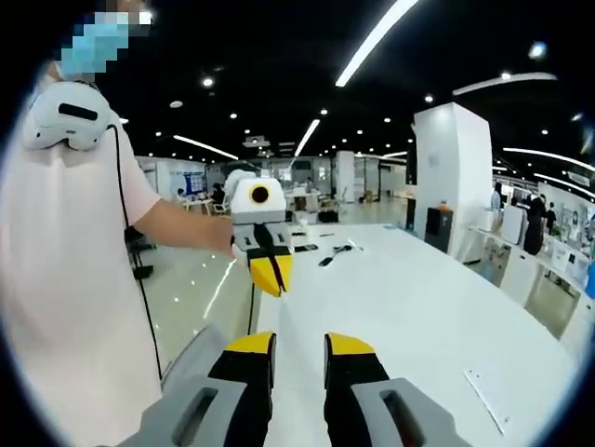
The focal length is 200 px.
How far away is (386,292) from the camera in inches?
29.21

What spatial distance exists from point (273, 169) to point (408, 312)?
582.7cm

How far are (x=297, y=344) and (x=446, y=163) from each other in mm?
2924

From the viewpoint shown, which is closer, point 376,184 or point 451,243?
point 451,243

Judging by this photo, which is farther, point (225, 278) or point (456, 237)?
point (225, 278)

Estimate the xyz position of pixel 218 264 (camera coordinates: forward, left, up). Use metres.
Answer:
(3.225, 1.400, -0.445)

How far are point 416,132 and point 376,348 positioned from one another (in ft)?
11.464

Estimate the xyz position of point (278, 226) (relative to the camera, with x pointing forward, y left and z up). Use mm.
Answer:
(276, 29, 18)

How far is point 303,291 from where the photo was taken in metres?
0.784

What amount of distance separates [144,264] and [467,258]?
225.98 inches

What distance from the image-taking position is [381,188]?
5.776 meters

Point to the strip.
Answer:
[484,399]

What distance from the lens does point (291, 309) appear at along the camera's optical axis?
2.218ft

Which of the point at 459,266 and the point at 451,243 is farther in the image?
the point at 451,243

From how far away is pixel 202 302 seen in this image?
7.141 ft

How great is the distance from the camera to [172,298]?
2.166 m

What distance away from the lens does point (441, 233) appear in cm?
214.9

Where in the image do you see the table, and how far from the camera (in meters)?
[419,307], 0.618 meters

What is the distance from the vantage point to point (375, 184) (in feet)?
19.059
